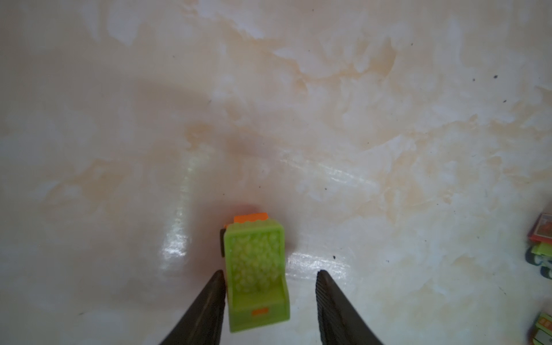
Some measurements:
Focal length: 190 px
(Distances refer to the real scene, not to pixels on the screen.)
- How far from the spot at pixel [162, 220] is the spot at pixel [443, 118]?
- The real-world distance between the spot at pixel [443, 118] and the spot at pixel [162, 220] is approximately 179 mm.
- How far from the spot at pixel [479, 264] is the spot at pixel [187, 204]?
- The real-world distance between the spot at pixel [187, 204] and the spot at pixel [479, 264] is approximately 211 mm.
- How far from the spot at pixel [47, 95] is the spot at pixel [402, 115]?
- The real-world distance between the spot at pixel [402, 115] and the spot at pixel [47, 95] is approximately 184 mm.
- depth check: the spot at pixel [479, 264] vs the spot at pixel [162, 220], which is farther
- Of the spot at pixel [479, 264] and the spot at pixel [162, 220], the more distant from the viewpoint is the spot at pixel [479, 264].
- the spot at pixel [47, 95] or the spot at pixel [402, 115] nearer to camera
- The nearer to the camera, of the spot at pixel [47, 95] and the spot at pixel [402, 115], is the spot at pixel [47, 95].
